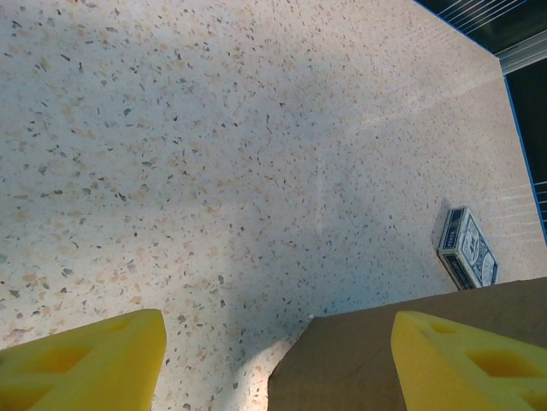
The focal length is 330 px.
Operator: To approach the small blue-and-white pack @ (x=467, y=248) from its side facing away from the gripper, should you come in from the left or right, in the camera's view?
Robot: Right
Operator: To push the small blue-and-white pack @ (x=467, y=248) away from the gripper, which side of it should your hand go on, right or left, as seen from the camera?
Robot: Left
